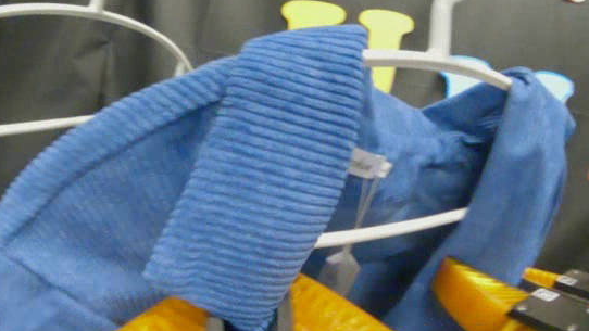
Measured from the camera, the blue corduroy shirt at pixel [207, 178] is 10.2 centimeters away.
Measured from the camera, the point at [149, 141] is 11.0 centimeters away.
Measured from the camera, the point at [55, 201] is 10.7 centimeters away.
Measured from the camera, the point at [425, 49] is 78.3 centimeters away.
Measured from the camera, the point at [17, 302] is 10.0 centimeters away.
